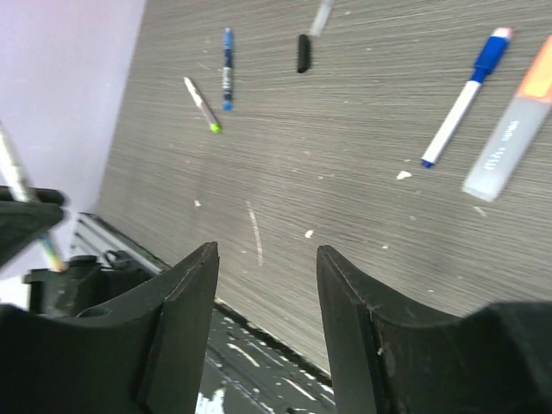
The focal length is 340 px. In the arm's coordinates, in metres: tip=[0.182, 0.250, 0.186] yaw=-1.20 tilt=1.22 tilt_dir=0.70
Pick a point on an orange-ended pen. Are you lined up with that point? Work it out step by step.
Orange-ended pen: pixel (526, 114)
Where the gripper would land, going straight down: (409, 267)
Gap right in the picture ≈ 0.092 m
Gap up in the picture ≈ 0.096 m
Picture right, in the arm's axes = (cos(yaw), sin(yaw)) = (cos(-1.20), sin(-1.20)) = (0.362, -0.932)
Picture up, in the arm's axes = (-sin(yaw), cos(yaw)) = (0.932, 0.362)
Move = gap right × picture right + gap up × picture up = 0.092 × (0.362, -0.932) + 0.096 × (0.932, 0.362) = (0.123, -0.051) m
Goal = tip + move = (0.182, 0.250) + (0.123, -0.051) = (0.305, 0.199) m
Distance to move = √(0.123² + (-0.051)²) = 0.133 m
Lined up (within 0.02 m)? 0.133 ≥ 0.02, so no
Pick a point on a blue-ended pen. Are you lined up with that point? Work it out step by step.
Blue-ended pen: pixel (497, 43)
Where the gripper would land, going straight down: (409, 267)
Gap right in the picture ≈ 0.082 m
Gap up in the picture ≈ 0.156 m
Picture right, in the arm's axes = (cos(yaw), sin(yaw)) = (cos(-1.20), sin(-1.20)) = (0.362, -0.932)
Picture up, in the arm's axes = (-sin(yaw), cos(yaw)) = (0.932, 0.362)
Move = gap right × picture right + gap up × picture up = 0.082 × (0.362, -0.932) + 0.156 × (0.932, 0.362) = (0.175, -0.020) m
Goal = tip + move = (0.182, 0.250) + (0.175, -0.020) = (0.357, 0.230) m
Distance to move = √(0.175² + (-0.020)²) = 0.176 m
Lined up (within 0.02 m)? 0.176 ≥ 0.02, so no
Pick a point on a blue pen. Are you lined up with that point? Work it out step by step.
Blue pen: pixel (228, 39)
Where the gripper would land, going straight down: (409, 267)
Gap right in the picture ≈ -0.206 m
Gap up in the picture ≈ 0.311 m
Picture right, in the arm's axes = (cos(yaw), sin(yaw)) = (cos(-1.20), sin(-1.20)) = (0.362, -0.932)
Picture up, in the arm's axes = (-sin(yaw), cos(yaw)) = (0.932, 0.362)
Move = gap right × picture right + gap up × picture up = -0.206 × (0.362, -0.932) + 0.311 × (0.932, 0.362) = (0.215, 0.305) m
Goal = tip + move = (0.182, 0.250) + (0.215, 0.305) = (0.397, 0.555) m
Distance to move = √(0.215² + 0.305²) = 0.373 m
Lined up (within 0.02 m)? 0.373 ≥ 0.02, so no
